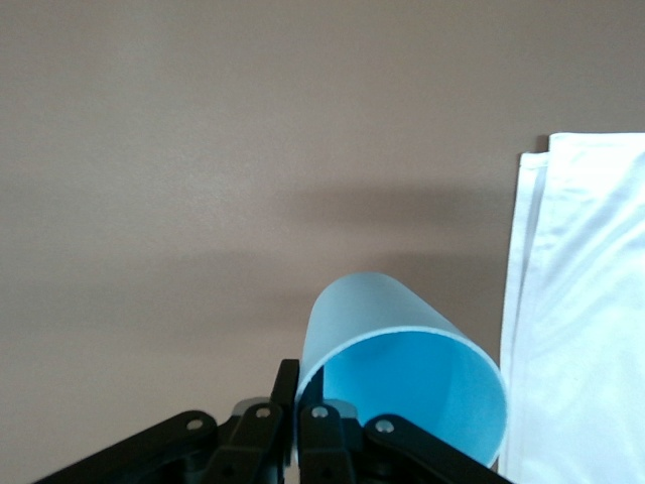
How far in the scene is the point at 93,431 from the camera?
329 millimetres

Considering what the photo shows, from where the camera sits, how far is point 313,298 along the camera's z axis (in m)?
0.315

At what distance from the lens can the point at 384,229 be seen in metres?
0.307

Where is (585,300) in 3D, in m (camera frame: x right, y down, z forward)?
(0.209, 0.044, 0.311)

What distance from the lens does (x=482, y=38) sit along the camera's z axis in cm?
28.9

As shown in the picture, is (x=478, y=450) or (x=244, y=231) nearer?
(x=478, y=450)

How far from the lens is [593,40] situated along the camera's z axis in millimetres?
289

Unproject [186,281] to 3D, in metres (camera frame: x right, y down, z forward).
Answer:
(-0.111, 0.028, 0.312)

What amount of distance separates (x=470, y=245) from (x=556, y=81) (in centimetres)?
13.9

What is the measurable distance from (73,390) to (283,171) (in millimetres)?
254

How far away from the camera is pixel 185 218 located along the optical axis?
12.05 inches

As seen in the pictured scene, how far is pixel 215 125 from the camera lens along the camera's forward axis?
29.7 cm

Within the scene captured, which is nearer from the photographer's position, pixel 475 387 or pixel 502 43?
pixel 475 387

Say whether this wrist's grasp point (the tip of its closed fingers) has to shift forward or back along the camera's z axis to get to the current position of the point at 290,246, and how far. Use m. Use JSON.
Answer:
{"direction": "forward", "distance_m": 0.145}

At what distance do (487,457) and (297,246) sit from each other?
0.666 feet

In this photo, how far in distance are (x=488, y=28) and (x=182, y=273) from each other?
299mm

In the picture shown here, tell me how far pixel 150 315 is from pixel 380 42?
278 millimetres

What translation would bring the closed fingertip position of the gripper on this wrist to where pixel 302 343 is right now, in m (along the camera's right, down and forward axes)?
(-0.008, 0.017, 0.155)

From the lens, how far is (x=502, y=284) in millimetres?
312

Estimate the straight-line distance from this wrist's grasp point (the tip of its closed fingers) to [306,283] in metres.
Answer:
0.152

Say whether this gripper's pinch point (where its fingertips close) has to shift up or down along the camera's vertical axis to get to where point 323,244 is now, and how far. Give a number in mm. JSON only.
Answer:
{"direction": "up", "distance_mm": 64}

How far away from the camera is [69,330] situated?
0.317 metres

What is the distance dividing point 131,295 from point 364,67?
0.256 m

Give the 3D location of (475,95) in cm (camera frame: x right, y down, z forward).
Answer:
(11.3, -11.4, 29.4)
